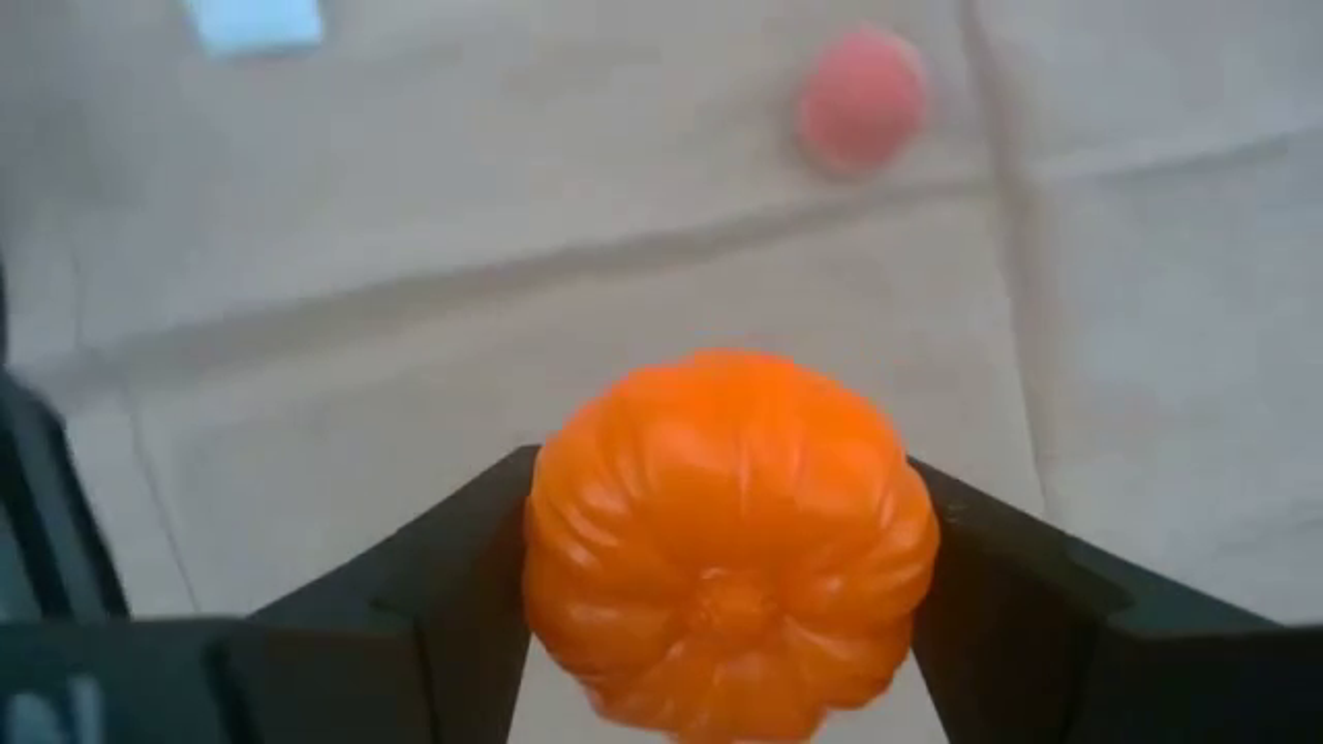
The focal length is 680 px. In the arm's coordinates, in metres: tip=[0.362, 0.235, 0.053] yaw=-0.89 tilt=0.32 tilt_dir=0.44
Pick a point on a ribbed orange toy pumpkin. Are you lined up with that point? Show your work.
Ribbed orange toy pumpkin: at (722, 540)
Going straight down, the gripper lands at: (723, 481)
Offset right in the image ~ -0.006 m
Offset up in the image ~ 0.000 m
Image right, in the arm's axes = (cos(yaw), sin(yaw)) = (cos(-0.89), sin(-0.89)) = (0.629, -0.777)
Image up, in the arm's axes = (-sin(yaw), cos(yaw)) = (0.777, 0.629)
Move = offset right * image right + offset up * image up = -0.006 * (0.629, -0.777) + 0.000 * (0.777, 0.629) = (-0.004, 0.005) m
Goal = tip + move = (0.362, 0.235) + (-0.004, 0.005) = (0.358, 0.240) m
Length of the move = sqrt((-0.004)**2 + 0.005**2) = 0.006 m
Lined up (within 0.02 m)? 0.006 < 0.02, so yes
